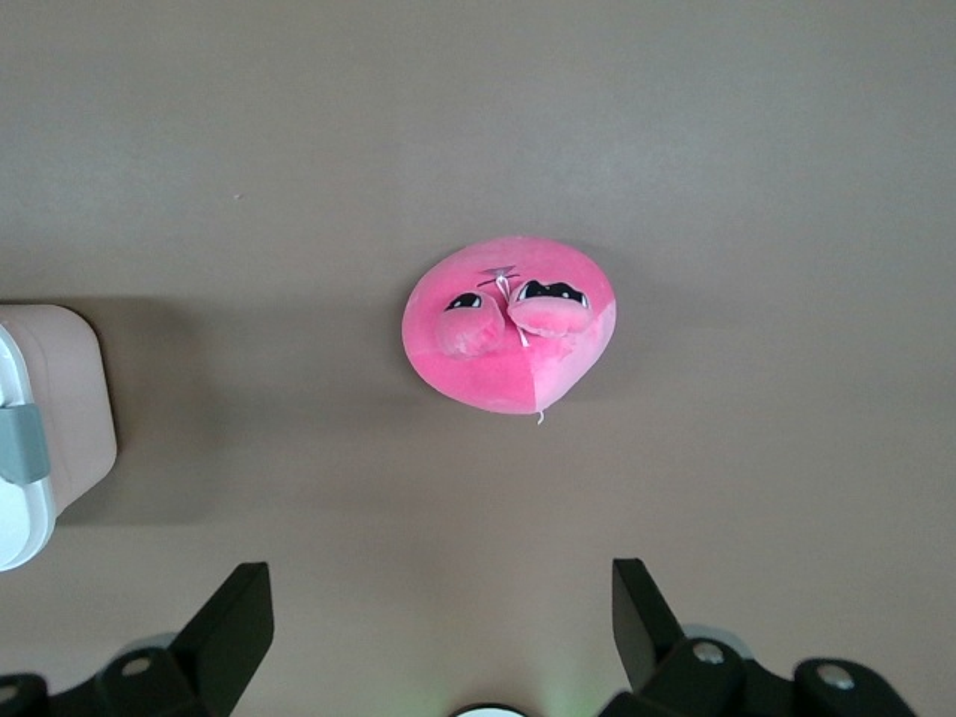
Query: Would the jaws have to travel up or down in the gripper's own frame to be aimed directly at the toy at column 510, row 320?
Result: up
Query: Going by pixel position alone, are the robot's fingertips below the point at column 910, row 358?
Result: yes
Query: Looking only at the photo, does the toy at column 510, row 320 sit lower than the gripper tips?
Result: no
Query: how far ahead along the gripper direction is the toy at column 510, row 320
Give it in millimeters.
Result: 270
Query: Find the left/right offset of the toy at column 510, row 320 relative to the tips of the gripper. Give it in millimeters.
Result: right 34
